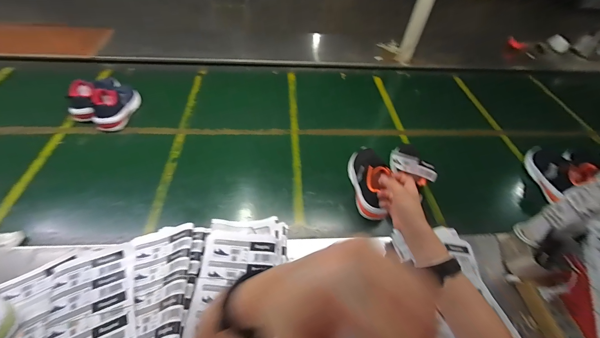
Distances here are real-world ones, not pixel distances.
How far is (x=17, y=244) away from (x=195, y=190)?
0.370 metres

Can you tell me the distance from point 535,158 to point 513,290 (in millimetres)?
455

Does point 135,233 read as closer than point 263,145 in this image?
Yes

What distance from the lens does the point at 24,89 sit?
105.0 centimetres

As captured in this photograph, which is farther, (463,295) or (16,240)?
(16,240)

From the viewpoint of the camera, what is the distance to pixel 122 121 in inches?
32.17

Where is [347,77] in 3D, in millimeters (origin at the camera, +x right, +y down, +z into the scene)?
(195, -375, 1072)

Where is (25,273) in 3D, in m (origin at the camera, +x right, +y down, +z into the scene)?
(-0.538, 0.206, 0.514)

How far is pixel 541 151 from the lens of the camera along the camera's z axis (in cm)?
77.2

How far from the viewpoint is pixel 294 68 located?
1.066 metres

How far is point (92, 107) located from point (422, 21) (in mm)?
1155

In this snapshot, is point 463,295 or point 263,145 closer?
point 463,295

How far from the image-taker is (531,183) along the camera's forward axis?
0.770 meters

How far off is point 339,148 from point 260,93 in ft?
1.330

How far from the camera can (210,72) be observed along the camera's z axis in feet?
3.353

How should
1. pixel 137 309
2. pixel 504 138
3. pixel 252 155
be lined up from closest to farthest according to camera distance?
pixel 137 309 → pixel 252 155 → pixel 504 138

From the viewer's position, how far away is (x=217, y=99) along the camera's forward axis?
94.6cm

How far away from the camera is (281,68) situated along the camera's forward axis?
1.073m

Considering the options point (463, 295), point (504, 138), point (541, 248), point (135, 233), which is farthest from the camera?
point (504, 138)

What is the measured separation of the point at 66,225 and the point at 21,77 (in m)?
0.850

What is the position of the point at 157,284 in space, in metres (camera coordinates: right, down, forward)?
(-0.265, 0.216, 0.489)

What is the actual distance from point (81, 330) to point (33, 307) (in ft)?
0.378

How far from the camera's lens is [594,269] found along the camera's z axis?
0.448 m
